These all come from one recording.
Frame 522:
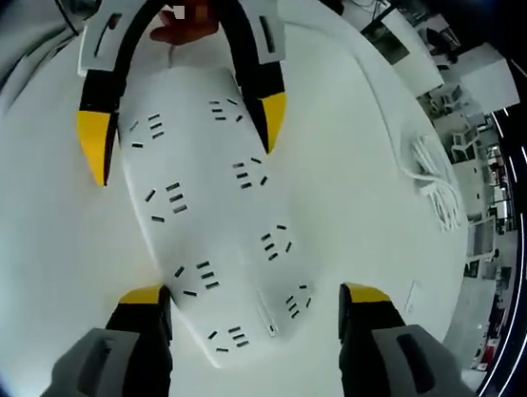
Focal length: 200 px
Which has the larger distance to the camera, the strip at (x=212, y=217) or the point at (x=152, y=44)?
The point at (x=152, y=44)
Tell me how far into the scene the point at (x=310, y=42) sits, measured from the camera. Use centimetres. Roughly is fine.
~22 cm
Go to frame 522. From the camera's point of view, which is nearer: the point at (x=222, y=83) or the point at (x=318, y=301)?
The point at (x=222, y=83)
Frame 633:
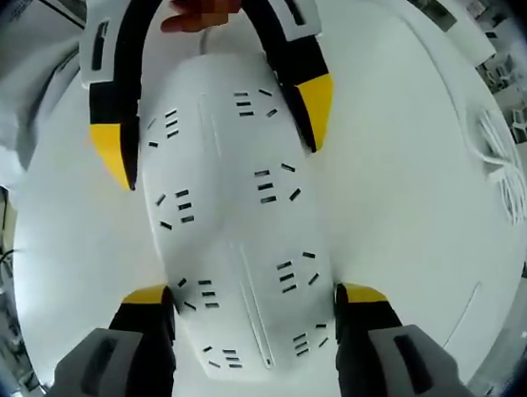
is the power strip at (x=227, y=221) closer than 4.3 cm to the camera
No
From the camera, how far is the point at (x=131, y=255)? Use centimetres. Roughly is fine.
~12 cm
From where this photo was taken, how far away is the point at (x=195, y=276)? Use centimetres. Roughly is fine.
~9 cm
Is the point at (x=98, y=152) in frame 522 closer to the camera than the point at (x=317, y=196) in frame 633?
Yes
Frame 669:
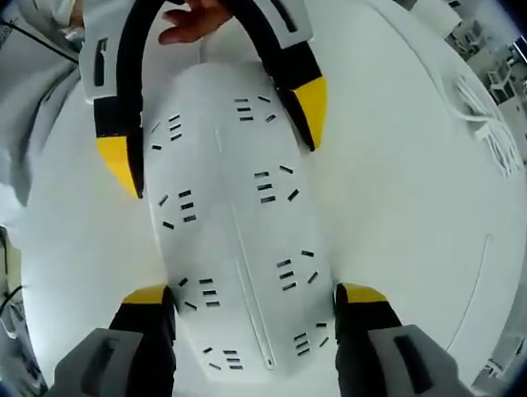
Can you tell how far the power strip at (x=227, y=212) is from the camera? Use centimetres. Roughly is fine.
~10 cm
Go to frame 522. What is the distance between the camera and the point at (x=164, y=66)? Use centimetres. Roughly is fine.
~13 cm
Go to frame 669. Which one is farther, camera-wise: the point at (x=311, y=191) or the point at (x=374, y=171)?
The point at (x=374, y=171)
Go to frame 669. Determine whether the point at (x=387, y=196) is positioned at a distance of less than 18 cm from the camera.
Yes
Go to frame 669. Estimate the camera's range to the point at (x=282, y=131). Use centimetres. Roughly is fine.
~11 cm
